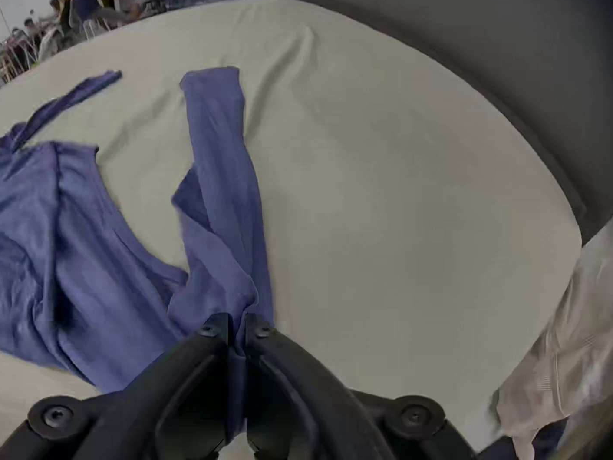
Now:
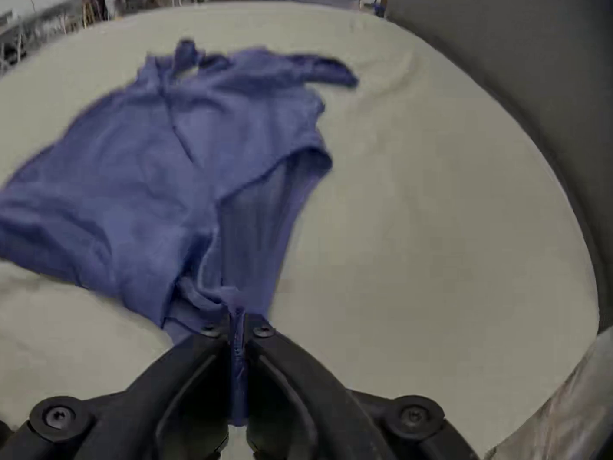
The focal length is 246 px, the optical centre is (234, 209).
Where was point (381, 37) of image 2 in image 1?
[273, 17]
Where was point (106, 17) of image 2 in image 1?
[26, 66]
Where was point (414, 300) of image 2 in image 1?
[285, 299]
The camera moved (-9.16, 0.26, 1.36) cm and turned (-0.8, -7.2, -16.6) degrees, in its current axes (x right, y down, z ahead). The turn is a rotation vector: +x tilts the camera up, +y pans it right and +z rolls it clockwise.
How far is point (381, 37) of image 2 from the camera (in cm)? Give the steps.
Same point in image 1: (273, 17)
Lens distortion: too large to triangulate
Estimated depth ~ 53.2 cm
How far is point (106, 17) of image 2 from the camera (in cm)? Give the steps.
Same point in image 1: (26, 66)
Lens distortion: too large to triangulate
Estimated depth ~ 324.9 cm
